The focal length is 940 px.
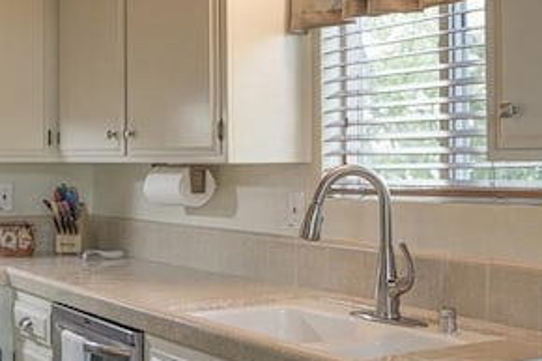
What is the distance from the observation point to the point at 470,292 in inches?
89.6

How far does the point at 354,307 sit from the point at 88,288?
78cm

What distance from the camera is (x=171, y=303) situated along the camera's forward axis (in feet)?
8.04

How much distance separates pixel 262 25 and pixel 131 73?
1.98 feet

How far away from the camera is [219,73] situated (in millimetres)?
2665

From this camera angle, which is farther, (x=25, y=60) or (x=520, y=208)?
(x=25, y=60)

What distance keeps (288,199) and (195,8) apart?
635mm

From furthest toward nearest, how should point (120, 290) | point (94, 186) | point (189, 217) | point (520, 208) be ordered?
point (94, 186)
point (189, 217)
point (120, 290)
point (520, 208)

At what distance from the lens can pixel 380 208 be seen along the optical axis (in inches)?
91.8

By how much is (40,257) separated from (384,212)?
5.88 feet

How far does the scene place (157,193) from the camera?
3165 millimetres

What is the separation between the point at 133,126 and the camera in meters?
3.09

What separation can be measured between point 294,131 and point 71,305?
831 mm

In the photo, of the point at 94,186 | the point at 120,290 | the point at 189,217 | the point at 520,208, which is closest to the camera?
the point at 520,208

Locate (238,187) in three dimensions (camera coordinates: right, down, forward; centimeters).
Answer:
(-11, 2, 307)

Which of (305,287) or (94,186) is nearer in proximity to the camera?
(305,287)

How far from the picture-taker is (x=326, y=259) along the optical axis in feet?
8.79

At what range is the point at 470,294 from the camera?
7.47ft

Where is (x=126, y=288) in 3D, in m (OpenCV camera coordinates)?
(-0.42, 0.32, 2.72)

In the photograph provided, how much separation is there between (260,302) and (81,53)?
139 cm

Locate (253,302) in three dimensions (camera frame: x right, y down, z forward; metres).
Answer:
(-0.05, 0.32, 2.51)

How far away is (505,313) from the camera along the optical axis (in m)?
2.19

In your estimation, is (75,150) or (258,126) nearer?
(258,126)
